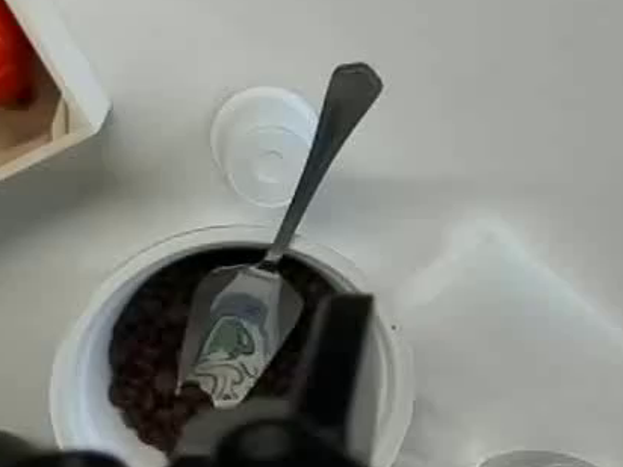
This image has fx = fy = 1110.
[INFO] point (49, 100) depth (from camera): 0.50 meters
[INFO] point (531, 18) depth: 0.51 meters
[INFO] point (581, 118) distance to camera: 0.53 meters
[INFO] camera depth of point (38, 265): 0.53 meters
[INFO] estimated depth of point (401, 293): 0.54 meters
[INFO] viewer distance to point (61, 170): 0.52 meters
